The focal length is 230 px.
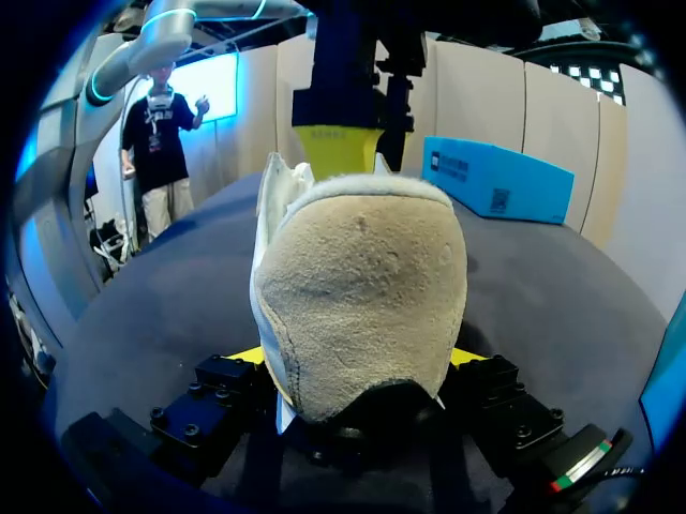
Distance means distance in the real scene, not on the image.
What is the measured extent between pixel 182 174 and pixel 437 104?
6.362ft

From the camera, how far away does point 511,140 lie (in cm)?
138.0

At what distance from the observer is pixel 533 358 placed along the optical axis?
126 mm

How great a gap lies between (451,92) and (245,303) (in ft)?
6.573

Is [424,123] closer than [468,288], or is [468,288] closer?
[468,288]

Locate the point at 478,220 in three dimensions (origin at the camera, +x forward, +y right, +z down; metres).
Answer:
(0.367, 0.220, -0.080)

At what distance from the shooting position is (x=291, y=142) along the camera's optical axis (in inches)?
64.91

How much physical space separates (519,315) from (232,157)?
7.324ft

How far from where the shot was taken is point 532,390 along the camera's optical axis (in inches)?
4.06

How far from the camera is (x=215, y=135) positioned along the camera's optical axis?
4.823 feet

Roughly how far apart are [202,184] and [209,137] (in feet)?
1.583

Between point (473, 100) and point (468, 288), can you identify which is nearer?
point (468, 288)

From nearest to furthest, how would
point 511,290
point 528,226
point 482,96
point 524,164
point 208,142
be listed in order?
point 511,290, point 524,164, point 528,226, point 482,96, point 208,142

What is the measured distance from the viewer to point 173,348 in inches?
5.03

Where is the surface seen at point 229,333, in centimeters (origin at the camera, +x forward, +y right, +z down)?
(15.1, -10.1, 5.5)

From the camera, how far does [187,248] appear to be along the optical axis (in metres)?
0.269

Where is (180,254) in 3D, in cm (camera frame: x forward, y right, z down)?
(25.5, -26.0, -1.4)

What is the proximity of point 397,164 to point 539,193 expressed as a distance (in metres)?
0.415

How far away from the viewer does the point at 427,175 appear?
624 millimetres

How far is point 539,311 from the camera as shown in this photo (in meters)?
0.168

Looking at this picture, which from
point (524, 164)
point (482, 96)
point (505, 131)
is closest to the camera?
point (524, 164)

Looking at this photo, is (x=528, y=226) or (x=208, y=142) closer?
(x=528, y=226)

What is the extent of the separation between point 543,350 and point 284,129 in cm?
204.0
